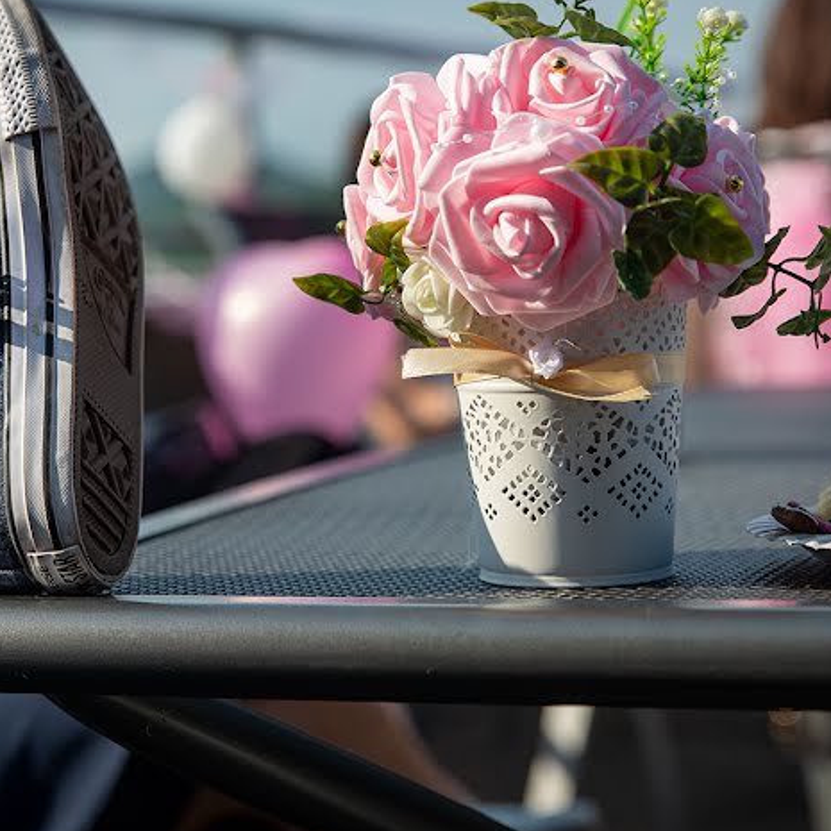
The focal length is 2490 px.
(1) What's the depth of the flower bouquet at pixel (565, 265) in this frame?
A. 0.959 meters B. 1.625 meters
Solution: A. 0.959 meters
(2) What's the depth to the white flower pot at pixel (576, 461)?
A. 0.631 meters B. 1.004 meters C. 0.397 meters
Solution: B. 1.004 meters
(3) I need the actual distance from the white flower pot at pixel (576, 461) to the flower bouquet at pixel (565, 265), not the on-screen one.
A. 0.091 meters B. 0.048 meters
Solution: A. 0.091 meters
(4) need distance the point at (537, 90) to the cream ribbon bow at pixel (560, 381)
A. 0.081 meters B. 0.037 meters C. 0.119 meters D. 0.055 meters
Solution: C. 0.119 meters
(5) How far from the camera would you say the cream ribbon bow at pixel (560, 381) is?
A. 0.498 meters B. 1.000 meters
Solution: B. 1.000 meters
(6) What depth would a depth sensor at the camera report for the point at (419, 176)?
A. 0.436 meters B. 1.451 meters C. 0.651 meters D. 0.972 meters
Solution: D. 0.972 meters
